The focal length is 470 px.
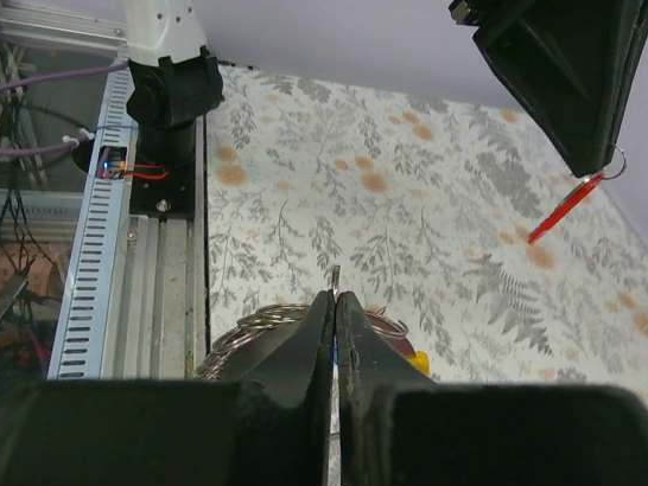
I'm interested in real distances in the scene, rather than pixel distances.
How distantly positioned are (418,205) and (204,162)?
29.9 cm

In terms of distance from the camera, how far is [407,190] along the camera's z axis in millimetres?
676

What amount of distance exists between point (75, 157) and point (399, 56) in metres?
0.589

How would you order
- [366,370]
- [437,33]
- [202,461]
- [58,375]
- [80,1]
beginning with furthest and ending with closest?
[437,33] → [80,1] → [58,375] → [366,370] → [202,461]

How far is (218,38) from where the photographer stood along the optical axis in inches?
30.98

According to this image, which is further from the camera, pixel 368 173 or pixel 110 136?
pixel 368 173

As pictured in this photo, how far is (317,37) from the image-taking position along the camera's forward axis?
2.661ft

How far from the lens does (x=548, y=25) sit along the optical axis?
7.98 inches

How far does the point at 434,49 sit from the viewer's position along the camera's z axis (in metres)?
0.861

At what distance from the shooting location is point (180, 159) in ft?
1.855

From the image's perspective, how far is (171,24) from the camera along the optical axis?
0.444 m

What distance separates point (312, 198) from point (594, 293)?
422 mm

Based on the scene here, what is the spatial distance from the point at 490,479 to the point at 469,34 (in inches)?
37.34

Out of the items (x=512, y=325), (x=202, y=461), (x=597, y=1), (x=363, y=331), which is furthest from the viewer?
(x=512, y=325)

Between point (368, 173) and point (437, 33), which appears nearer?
point (368, 173)

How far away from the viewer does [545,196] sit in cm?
76.5

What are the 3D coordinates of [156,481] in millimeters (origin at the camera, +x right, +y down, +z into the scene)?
(-11, 16, 31)

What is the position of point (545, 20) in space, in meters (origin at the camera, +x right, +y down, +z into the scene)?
(0.099, -0.100, 0.203)

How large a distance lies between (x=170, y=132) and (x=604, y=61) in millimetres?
450

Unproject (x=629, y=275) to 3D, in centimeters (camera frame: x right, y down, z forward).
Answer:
(47.1, 5.0, 69.4)

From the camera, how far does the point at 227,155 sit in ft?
2.037

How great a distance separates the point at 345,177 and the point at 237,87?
231 mm

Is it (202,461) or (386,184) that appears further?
(386,184)
